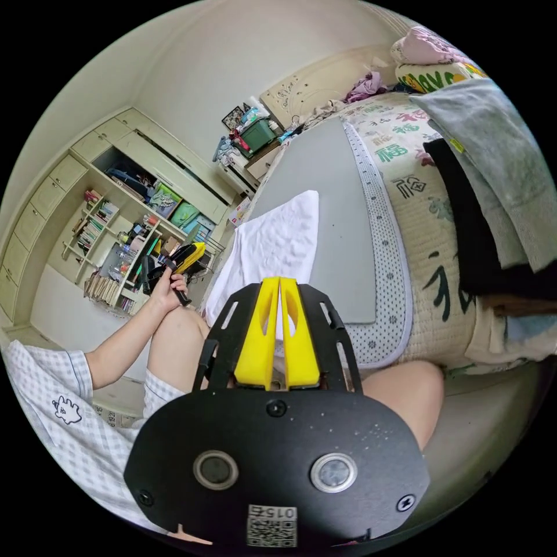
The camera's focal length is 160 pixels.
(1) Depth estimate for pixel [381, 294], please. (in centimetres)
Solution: about 19.0cm
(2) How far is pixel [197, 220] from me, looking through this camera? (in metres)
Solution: about 2.135m
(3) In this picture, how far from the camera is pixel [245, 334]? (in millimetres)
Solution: about 76mm
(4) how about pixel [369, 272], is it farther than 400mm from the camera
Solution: no
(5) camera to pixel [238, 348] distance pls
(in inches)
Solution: about 2.7in
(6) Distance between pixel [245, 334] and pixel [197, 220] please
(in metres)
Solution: about 2.527m
